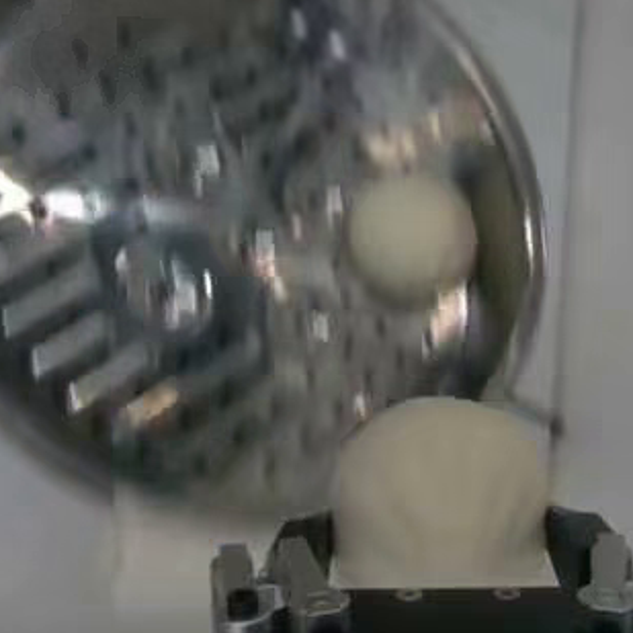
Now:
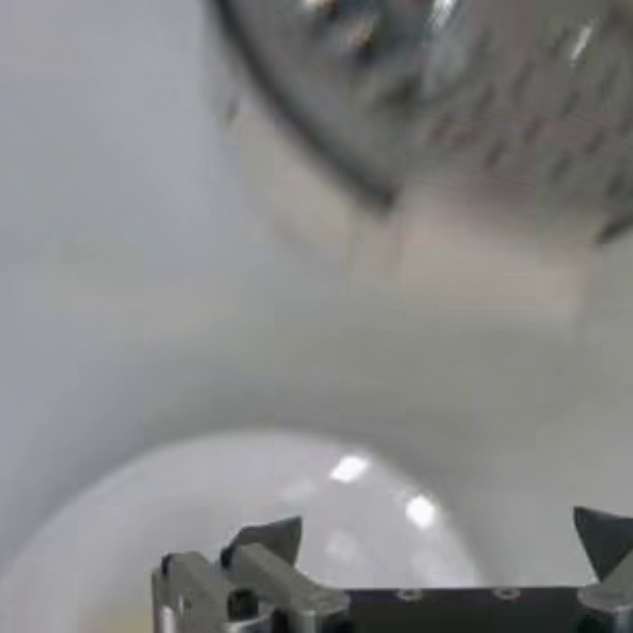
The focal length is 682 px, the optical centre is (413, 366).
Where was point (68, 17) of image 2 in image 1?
out of view
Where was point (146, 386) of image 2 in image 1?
out of view
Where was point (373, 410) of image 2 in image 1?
[166, 626]
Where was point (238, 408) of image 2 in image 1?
out of view
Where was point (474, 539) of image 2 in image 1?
out of view
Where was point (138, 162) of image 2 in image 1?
out of view
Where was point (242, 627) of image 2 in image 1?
on the gripper
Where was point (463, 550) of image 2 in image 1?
out of view
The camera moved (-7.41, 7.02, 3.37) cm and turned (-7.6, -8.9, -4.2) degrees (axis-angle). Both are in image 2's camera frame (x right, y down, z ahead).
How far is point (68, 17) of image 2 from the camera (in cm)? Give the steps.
In image 1: out of view, so can't triangulate
Depth by eye: about 40.6 cm
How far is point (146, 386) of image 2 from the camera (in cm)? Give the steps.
In image 1: out of view, so can't triangulate
Depth by eye: about 40.9 cm
